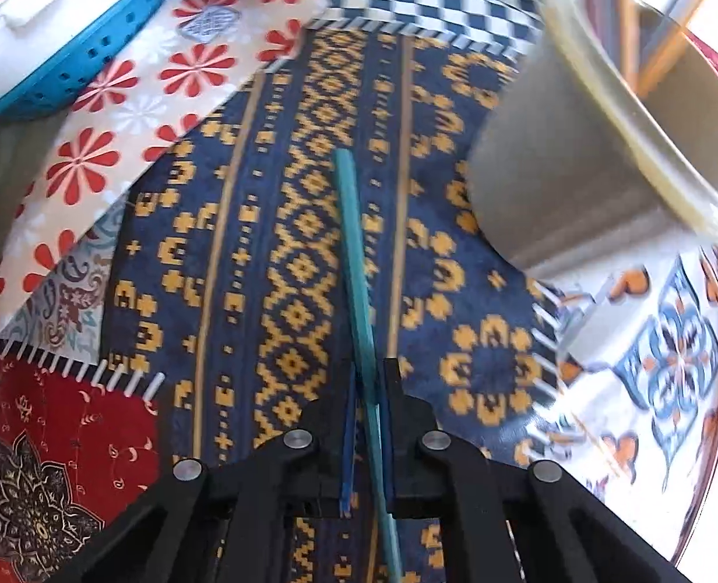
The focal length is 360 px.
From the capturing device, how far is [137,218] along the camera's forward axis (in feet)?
0.444

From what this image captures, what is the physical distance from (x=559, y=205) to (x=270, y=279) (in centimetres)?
10.3

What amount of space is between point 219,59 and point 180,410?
16.9cm

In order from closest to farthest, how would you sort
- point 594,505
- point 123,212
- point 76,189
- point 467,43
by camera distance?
point 594,505, point 76,189, point 123,212, point 467,43

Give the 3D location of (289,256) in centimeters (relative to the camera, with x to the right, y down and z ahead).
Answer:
(-2.7, -1.3, 13.6)

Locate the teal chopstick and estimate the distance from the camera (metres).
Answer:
(357, 267), 0.131 metres

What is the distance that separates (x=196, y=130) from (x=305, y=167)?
0.194 feet

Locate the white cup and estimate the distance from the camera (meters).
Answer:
(590, 185), 0.071 meters

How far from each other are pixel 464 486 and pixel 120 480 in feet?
0.473

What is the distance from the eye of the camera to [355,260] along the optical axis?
132mm

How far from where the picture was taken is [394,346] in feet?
0.433

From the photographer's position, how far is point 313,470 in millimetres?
75

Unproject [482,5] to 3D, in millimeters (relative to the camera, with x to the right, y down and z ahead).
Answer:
(78, -183, 165)

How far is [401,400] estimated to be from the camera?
0.097 metres

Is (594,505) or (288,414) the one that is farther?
(288,414)

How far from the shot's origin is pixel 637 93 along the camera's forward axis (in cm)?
8.0

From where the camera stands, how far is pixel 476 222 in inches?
5.61

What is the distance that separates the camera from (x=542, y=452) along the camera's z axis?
127 millimetres

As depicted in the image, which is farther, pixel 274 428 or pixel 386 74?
pixel 386 74
